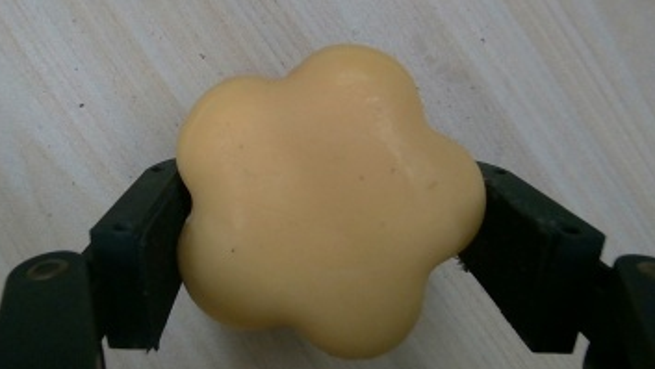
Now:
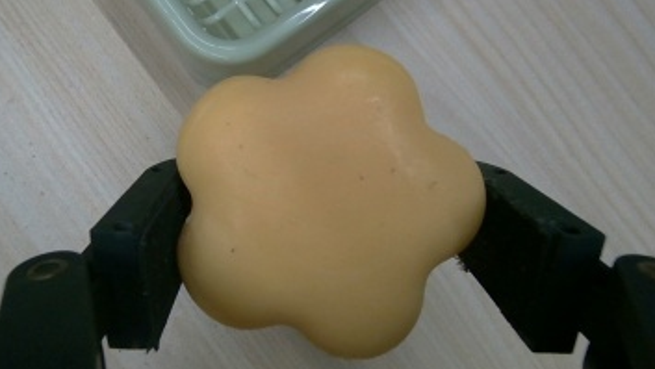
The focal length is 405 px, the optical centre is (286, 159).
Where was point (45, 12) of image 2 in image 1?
out of view
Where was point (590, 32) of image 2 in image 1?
out of view
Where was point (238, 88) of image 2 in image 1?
moved
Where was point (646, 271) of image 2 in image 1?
on the gripper
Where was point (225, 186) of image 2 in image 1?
moved
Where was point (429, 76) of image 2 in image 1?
out of view
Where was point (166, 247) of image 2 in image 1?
on the gripper
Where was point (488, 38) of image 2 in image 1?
out of view
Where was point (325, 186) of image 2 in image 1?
moved
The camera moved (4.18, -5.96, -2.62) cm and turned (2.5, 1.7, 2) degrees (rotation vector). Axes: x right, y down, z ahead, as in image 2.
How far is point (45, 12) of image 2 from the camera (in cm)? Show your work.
Same point in image 1: out of view, so can't triangulate
Depth ≈ 15.3 cm
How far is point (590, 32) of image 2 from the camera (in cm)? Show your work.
Same point in image 1: out of view, so can't triangulate
Depth ≈ 17.4 cm
